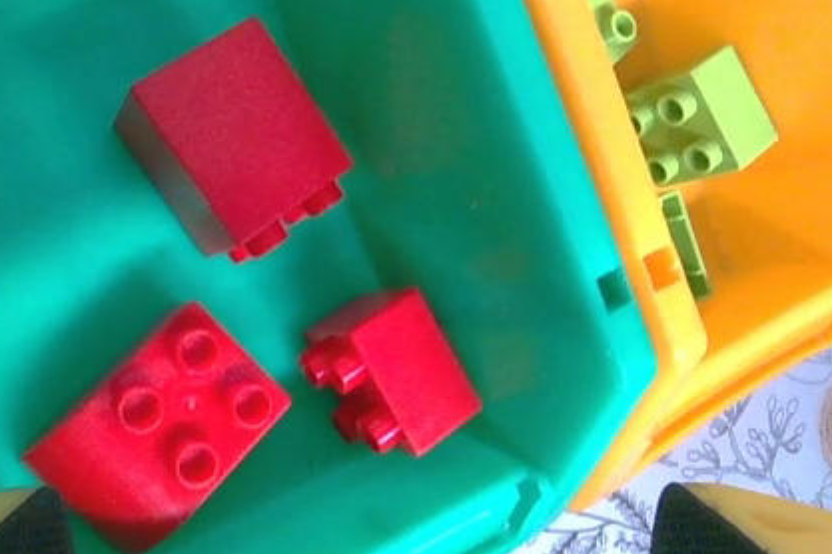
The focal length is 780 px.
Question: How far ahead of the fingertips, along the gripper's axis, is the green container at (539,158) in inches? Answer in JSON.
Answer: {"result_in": 2}

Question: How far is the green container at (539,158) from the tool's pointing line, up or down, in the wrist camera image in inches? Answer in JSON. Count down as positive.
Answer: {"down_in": -1}

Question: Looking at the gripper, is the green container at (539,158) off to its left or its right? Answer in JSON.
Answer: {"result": "right"}

